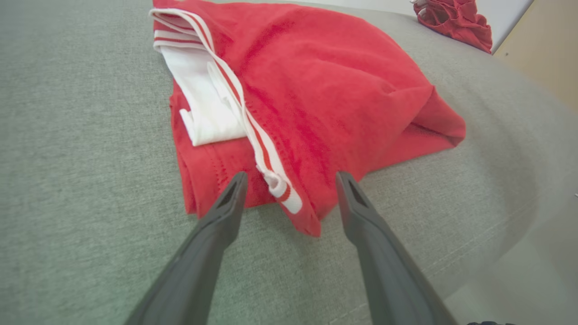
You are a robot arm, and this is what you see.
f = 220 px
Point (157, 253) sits 10.5 cm from the camera.
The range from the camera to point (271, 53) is 16.4 cm.
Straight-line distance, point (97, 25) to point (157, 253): 22.6 cm.
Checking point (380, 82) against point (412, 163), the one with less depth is point (380, 82).
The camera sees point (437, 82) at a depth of 26.0 cm.
